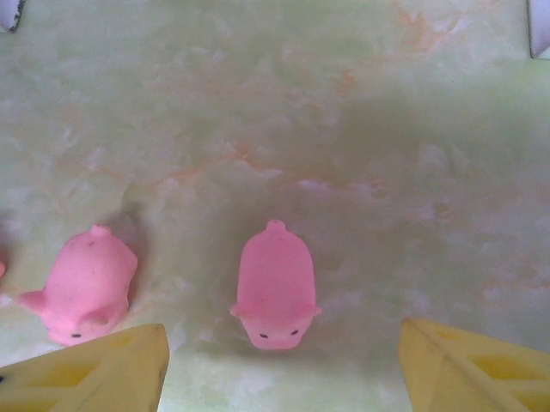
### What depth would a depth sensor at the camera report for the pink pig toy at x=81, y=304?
about 0.122m

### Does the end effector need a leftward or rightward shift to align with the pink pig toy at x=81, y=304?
left

